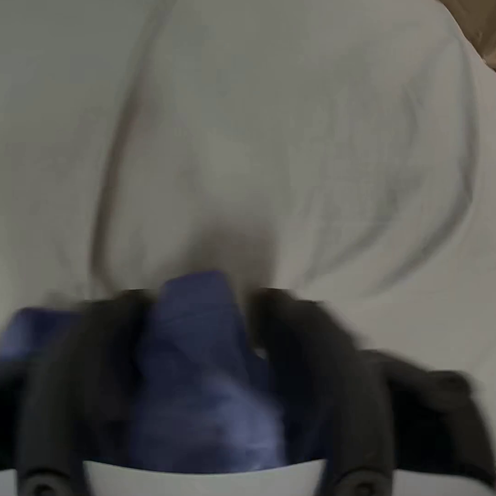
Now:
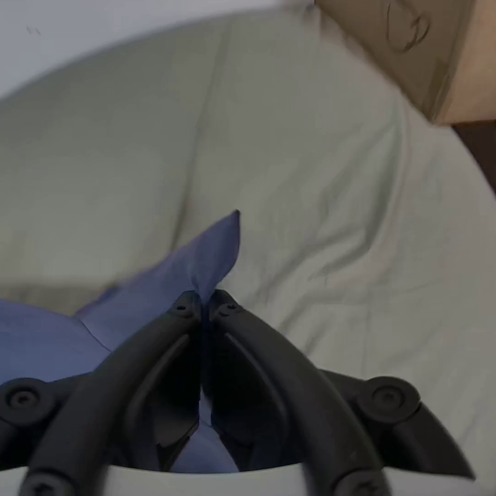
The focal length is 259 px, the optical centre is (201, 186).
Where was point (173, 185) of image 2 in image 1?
[125, 36]
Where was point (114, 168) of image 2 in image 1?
[27, 22]
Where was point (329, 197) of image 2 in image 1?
[407, 100]
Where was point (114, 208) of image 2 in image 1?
[10, 83]
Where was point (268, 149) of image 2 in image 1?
[303, 6]
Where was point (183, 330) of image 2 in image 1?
on the gripper
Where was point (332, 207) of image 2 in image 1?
[413, 117]
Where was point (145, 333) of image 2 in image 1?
on the gripper
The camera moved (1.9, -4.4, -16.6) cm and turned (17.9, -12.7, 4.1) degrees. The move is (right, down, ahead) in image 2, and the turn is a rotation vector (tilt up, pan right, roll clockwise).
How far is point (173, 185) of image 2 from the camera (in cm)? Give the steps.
In image 1: (125, 36)
Lens distortion: too large to triangulate
Depth ≈ 34.8 cm
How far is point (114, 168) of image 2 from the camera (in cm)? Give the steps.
In image 1: (27, 22)
Lens distortion: too large to triangulate
Depth ≈ 39.9 cm
